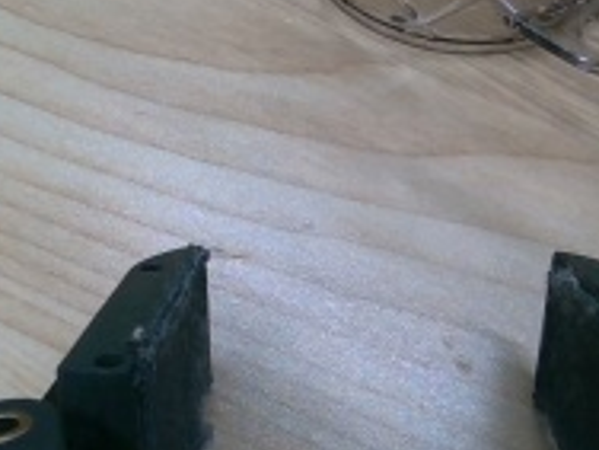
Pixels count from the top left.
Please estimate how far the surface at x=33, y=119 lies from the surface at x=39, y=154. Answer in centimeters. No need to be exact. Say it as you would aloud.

One centimetre

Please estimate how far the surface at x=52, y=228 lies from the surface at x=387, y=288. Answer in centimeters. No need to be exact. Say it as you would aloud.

Six centimetres

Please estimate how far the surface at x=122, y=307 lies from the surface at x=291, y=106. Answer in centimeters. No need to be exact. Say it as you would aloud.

Seven centimetres

